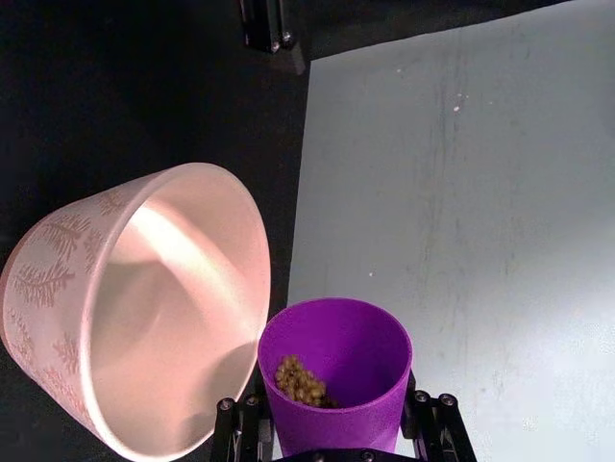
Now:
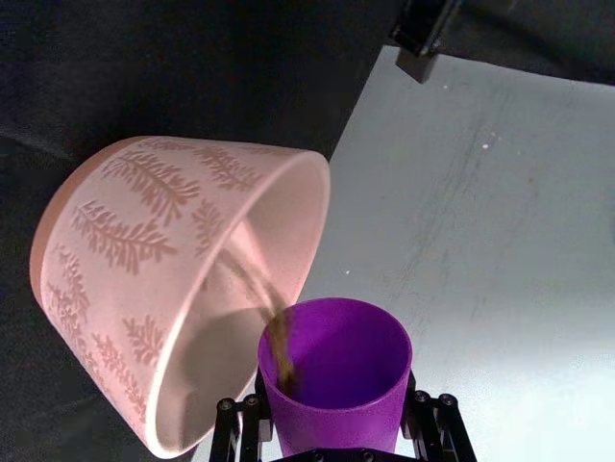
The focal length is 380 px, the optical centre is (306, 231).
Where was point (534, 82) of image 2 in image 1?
[480, 32]
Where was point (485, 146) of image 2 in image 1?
[456, 109]
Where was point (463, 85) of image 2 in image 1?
[414, 62]
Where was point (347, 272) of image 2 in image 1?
[371, 272]
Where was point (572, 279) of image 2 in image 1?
[593, 202]
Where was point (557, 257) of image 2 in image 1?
[569, 186]
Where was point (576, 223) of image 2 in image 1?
[574, 146]
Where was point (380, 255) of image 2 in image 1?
[394, 247]
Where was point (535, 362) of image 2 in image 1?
[589, 297]
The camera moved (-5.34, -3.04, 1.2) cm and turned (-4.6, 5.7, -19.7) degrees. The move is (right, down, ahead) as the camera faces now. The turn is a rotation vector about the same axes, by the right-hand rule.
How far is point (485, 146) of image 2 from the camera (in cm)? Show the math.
Same point in image 1: (456, 109)
Lens distortion: small
With the camera's turn undone = (456, 109) rotated by (4.6, -5.7, 19.7) degrees = (454, 132)
Shift in x = 454 - 485 = -31 px
Pixels from centre = 454 - 306 = 148 px
Depth = (focal length * move right - pixels from centre * move ahead) / shift = (380 * (-5.34) - 148 * 1.2) / (-31) = (-2029.2 - 177.6) / (-31) = -2206.8 / (-31) = 71.2 cm
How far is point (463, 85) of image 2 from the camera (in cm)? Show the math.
Same point in image 1: (414, 62)
Lens distortion: small
With the camera's turn undone = (414, 62) rotated by (4.6, -5.7, 19.7) degrees = (433, 71)
Shift in x = 433 - 463 = -30 px
Pixels from centre = 433 - 306 = 127 px
Depth = (focal length * move right - pixels from centre * move ahead) / shift = (380 * (-5.34) - 127 * 1.2) / (-30) = (-2029.2 - 152.4) / (-30) = -2181.6 / (-30) = 72.7 cm
